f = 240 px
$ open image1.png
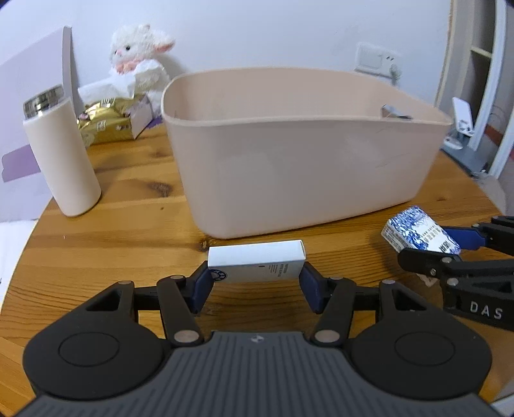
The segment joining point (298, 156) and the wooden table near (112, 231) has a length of 20.2 cm.
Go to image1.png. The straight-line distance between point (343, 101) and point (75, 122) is 37.4 cm.
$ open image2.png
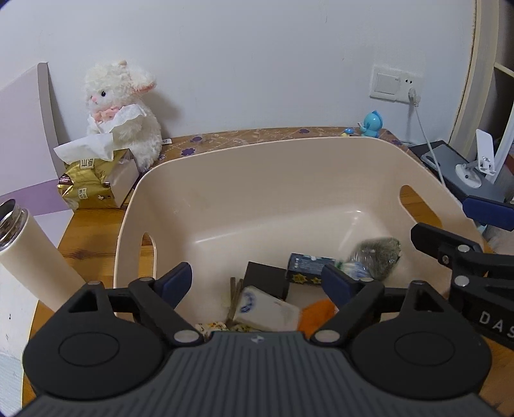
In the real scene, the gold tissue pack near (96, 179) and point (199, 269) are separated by 24.2 cm, point to point.
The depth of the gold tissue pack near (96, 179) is 33.3 cm.
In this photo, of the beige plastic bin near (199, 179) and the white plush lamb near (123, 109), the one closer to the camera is the beige plastic bin.
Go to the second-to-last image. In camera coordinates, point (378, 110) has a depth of 31.0 cm.
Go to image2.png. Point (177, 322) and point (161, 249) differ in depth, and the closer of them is point (177, 322).
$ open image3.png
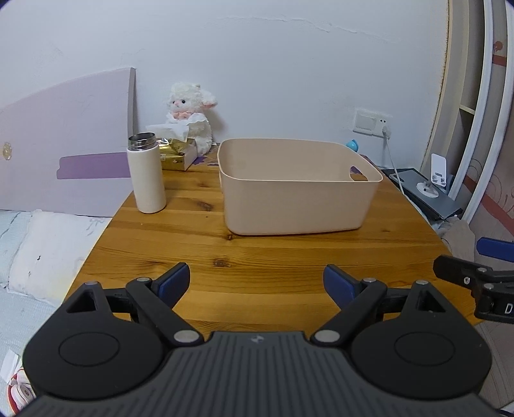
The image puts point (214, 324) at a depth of 27.6 cm.
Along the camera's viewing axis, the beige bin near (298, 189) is 35.5 cm out.
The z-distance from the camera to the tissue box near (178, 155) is 59.4 cm.
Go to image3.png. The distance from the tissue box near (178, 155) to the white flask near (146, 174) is 20.4 cm.
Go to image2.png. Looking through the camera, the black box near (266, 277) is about 22.5 cm away.
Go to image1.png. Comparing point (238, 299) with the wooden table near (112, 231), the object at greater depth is the wooden table near (112, 231).
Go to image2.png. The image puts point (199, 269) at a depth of 27.2 cm.
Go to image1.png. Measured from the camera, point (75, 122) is 19.5 cm away.
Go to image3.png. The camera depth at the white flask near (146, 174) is 40.5 cm.
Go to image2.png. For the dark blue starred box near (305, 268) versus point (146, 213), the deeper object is the dark blue starred box near (305, 268).
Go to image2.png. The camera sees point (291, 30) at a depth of 39.0 cm.
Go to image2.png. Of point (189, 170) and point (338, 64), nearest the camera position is point (189, 170).
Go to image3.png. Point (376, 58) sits 64.6 cm from the camera.
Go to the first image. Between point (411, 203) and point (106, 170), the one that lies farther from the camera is point (106, 170).
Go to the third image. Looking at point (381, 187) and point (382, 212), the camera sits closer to point (382, 212).
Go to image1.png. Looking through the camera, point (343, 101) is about 33.7 cm away.
